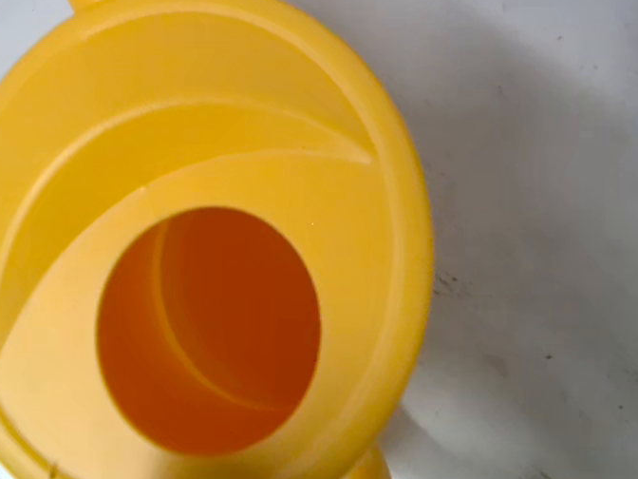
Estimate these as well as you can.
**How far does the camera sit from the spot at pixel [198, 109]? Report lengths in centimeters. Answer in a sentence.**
The camera's distance to the spot at pixel [198, 109] comes out to 11.0 cm.

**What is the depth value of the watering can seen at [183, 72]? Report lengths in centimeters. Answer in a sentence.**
The watering can seen at [183, 72] has a depth from the camera of 10.8 cm.

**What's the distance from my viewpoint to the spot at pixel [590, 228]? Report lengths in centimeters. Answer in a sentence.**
The camera depth at the spot at pixel [590, 228] is 22.3 cm.

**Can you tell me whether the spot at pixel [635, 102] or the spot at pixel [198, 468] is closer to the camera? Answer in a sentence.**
Of the two, the spot at pixel [635, 102] and the spot at pixel [198, 468], the one nearest the camera is the spot at pixel [198, 468].

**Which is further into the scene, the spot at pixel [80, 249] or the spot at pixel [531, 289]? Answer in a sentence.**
Between the spot at pixel [80, 249] and the spot at pixel [531, 289], the object deeper in the scene is the spot at pixel [531, 289].

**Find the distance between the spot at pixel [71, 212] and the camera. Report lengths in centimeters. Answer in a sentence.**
In camera coordinates, the spot at pixel [71, 212] has a depth of 11.1 cm.

